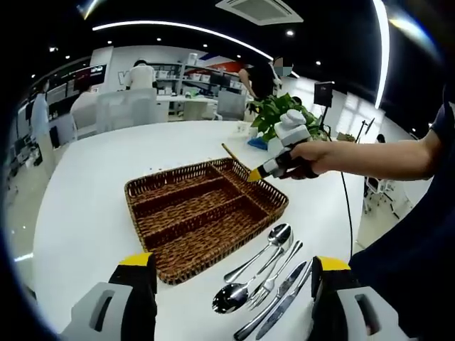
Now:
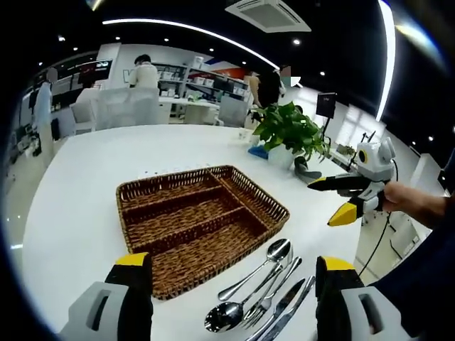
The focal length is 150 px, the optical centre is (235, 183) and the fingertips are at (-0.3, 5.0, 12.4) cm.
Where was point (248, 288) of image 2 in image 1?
[252, 270]
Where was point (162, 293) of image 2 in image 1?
[172, 276]
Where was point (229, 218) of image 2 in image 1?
[232, 206]
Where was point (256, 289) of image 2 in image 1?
[259, 271]
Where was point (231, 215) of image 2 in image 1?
[233, 203]
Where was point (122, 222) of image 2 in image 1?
[132, 215]
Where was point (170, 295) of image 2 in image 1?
[179, 279]
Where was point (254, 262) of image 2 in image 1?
[257, 246]
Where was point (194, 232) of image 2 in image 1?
[199, 221]
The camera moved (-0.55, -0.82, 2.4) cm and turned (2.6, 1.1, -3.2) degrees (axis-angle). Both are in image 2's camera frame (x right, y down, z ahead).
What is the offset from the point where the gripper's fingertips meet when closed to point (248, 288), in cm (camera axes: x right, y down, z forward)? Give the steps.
In image 1: (252, 270)
Lens distortion: too large to triangulate
Estimated depth ≈ 21.9 cm
Right of the camera ≈ 2.2 cm
Down from the camera ≈ 18.8 cm
From the fingertips = (right, down, depth) - fingertips = (2.2, 18.8, 21.9) - (-0.3, 5.0, 12.4) = (2.5, 13.8, 9.5) cm
Between the fingers? no
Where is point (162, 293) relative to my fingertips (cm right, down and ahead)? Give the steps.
In image 1: (172, 276)
Lens distortion: too large to triangulate
Estimated depth ≈ 13.6 cm
Right of the camera ≈ -9.4 cm
Down from the camera ≈ 14.1 cm
From the fingertips = (right, down, depth) - fingertips = (-9.4, 14.1, 13.6) - (-0.3, 5.0, 12.4) = (-9.1, 9.1, 1.2) cm
Between the fingers? no
